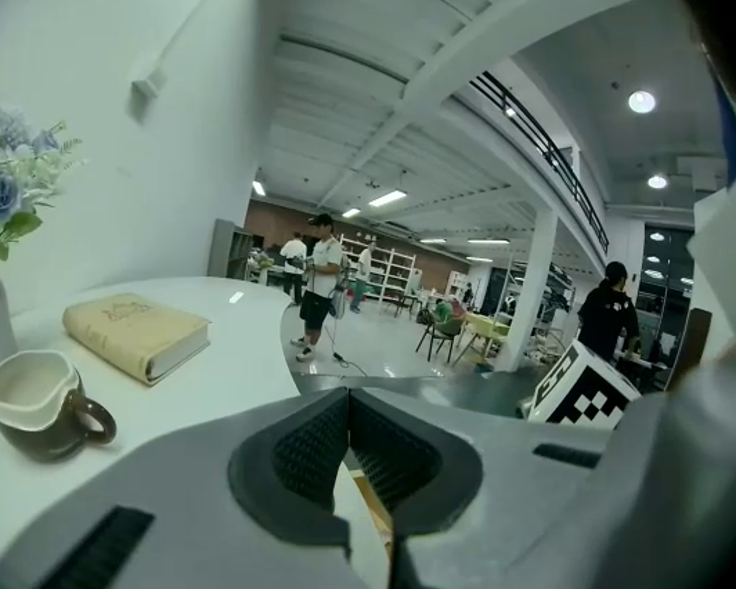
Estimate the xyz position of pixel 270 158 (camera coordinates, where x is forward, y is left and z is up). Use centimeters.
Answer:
(314.3, 172.9, 250.4)

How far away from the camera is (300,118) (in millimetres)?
2026

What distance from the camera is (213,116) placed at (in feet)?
2.105

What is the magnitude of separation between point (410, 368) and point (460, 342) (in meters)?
1.901

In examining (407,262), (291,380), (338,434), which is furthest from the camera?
(407,262)

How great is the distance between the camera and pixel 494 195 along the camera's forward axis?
290.1 centimetres

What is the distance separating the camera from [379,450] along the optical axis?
0.270 ft

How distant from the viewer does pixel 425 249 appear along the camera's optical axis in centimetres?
491.4

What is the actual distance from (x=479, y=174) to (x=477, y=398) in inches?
113.99

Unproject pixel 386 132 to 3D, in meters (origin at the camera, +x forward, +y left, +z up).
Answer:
(1.915, -0.239, 1.742)

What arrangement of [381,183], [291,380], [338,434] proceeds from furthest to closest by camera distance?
[381,183] → [291,380] → [338,434]

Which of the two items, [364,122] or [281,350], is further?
[364,122]

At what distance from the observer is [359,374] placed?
2.236 meters

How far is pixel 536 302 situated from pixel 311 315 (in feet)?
9.570

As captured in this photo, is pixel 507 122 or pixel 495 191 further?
pixel 495 191

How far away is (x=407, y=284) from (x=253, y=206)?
398.8cm

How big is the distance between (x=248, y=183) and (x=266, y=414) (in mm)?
2247

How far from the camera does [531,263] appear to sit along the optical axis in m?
2.572

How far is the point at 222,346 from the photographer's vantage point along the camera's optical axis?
32.8 centimetres

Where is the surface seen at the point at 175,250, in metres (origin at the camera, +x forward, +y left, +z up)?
(0.700, 0.858, 0.194)

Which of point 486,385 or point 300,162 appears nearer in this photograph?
point 486,385

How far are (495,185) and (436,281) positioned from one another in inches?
105.88

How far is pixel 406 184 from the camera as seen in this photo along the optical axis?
3.544 metres
